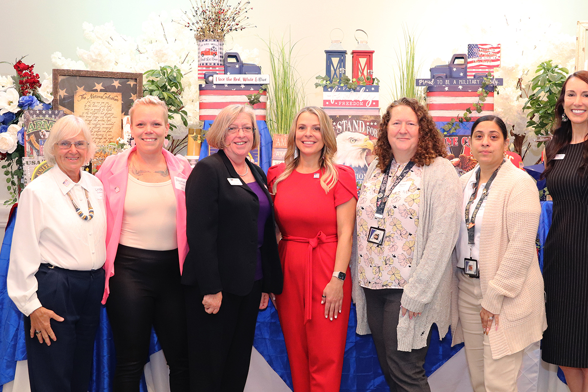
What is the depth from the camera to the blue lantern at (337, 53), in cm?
337.9
